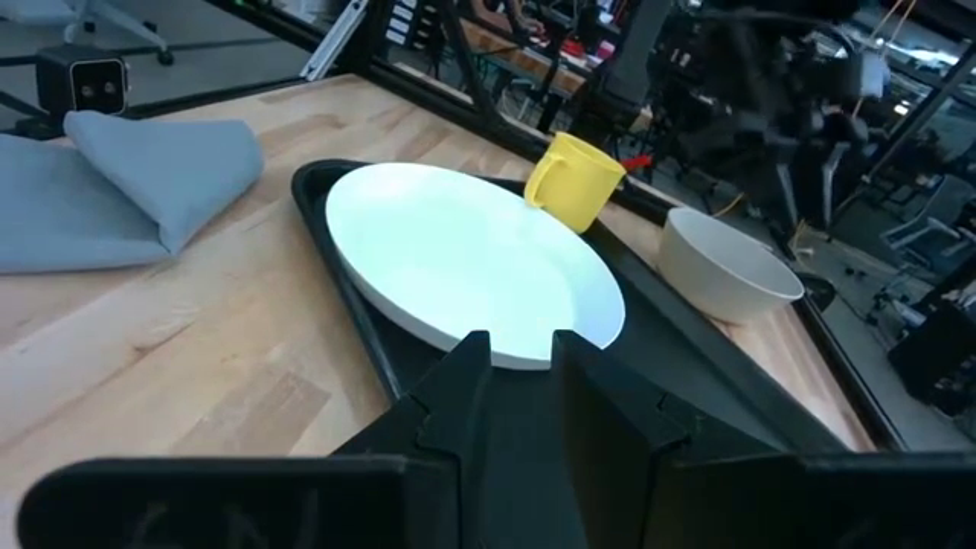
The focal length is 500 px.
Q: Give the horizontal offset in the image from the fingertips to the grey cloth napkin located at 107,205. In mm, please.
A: left 239 mm
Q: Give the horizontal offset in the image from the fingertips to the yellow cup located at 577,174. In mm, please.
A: right 81 mm
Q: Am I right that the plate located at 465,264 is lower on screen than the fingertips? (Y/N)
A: N
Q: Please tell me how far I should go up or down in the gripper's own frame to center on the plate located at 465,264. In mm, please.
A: down 90 mm
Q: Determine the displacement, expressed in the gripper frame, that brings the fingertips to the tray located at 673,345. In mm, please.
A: right 165 mm, down 174 mm, forward 316 mm
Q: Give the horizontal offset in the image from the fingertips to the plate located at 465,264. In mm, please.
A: left 28 mm
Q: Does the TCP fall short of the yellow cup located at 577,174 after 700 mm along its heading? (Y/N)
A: N
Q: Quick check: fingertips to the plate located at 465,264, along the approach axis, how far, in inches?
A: roughly 12.0 in
